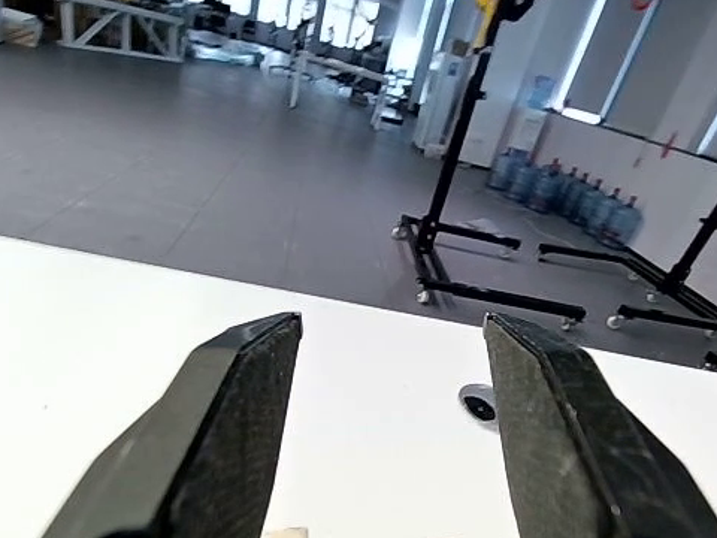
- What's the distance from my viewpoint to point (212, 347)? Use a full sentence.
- The z-distance from the camera to point (212, 347) is 7.6 cm.
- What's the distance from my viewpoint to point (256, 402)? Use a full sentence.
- The z-distance from the camera to point (256, 402) is 7.6 cm.
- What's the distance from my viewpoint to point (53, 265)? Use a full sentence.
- The z-distance from the camera to point (53, 265) is 39.3 cm.
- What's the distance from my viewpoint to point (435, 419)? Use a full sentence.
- The z-distance from the camera to point (435, 419) is 31.5 cm.
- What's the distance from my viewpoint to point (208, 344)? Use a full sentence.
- The z-distance from the camera to point (208, 344) is 7.7 cm.
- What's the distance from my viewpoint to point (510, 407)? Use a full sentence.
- The z-distance from the camera to point (510, 407) is 8.0 cm.
